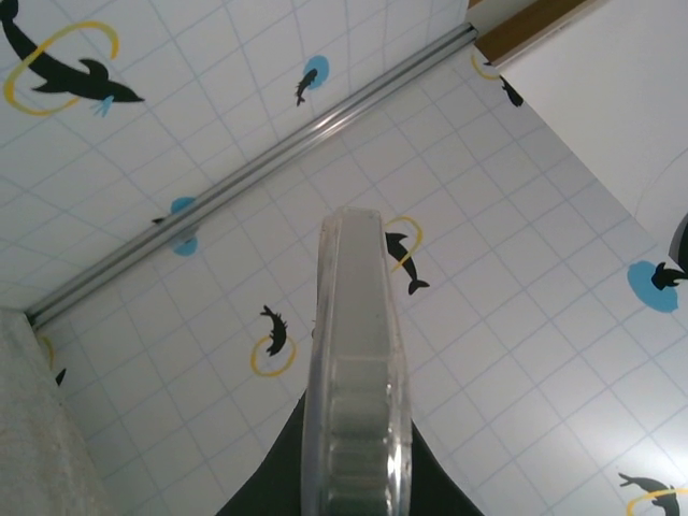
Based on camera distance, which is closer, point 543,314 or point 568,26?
point 543,314

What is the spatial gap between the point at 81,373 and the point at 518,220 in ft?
2.63

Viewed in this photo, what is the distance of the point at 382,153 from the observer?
78.0 centimetres

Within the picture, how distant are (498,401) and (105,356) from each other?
661 mm

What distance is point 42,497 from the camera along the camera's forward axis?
503 mm

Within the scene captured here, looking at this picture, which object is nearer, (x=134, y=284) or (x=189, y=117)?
(x=189, y=117)

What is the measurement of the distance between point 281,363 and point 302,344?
4.7 cm

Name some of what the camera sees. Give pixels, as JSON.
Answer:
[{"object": "clear plastic case", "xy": [357, 323]}]

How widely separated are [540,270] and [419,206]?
9.10 inches

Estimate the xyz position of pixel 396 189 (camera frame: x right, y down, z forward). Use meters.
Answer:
(0.096, -0.127, 0.762)

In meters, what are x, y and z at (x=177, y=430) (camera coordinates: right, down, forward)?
(-0.270, 0.279, 0.684)

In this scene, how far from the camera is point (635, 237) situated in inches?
28.22

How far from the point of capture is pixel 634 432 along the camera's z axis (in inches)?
25.42

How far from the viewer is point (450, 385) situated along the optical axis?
678 mm

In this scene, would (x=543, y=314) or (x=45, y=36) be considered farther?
(x=543, y=314)

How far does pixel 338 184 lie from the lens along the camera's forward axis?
2.528ft

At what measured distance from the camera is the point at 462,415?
0.67 m

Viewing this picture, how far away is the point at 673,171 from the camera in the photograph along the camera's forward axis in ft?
5.88
